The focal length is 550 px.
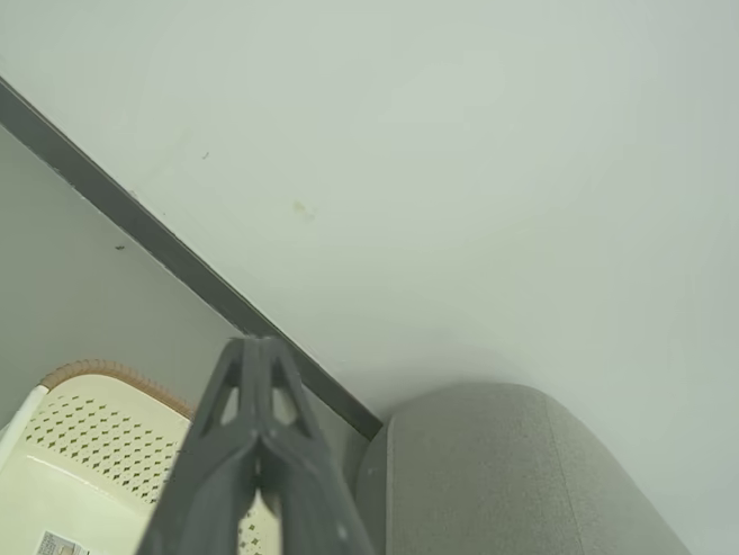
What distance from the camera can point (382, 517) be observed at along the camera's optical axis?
70.0cm

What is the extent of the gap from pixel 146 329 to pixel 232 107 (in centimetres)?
28.4

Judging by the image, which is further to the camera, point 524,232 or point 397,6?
point 524,232

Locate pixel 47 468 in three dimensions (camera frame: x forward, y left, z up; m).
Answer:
(0.454, 0.301, -0.180)

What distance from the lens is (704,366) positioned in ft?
2.619

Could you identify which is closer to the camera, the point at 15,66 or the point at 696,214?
the point at 15,66

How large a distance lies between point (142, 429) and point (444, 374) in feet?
1.591

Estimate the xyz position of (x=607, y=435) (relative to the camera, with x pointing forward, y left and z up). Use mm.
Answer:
(892, -356, -241)

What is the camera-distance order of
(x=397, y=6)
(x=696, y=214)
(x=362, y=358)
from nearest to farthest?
(x=397, y=6)
(x=696, y=214)
(x=362, y=358)

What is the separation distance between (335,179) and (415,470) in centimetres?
38.9

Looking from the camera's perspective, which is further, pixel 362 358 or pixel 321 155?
pixel 362 358

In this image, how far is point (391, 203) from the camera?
26.40 inches

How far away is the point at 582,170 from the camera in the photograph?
0.643 metres

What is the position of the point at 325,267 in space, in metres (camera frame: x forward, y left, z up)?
(0.725, 0.057, 0.013)

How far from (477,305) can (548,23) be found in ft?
1.090

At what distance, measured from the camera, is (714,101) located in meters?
0.601

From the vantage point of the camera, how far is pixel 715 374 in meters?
0.807

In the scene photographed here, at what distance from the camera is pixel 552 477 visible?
0.655m

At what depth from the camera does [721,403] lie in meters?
0.839

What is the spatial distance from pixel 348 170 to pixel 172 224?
23.7 centimetres

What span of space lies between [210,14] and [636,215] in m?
0.499

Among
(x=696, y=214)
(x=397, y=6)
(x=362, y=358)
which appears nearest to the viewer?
(x=397, y=6)

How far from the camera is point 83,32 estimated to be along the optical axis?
0.550 meters
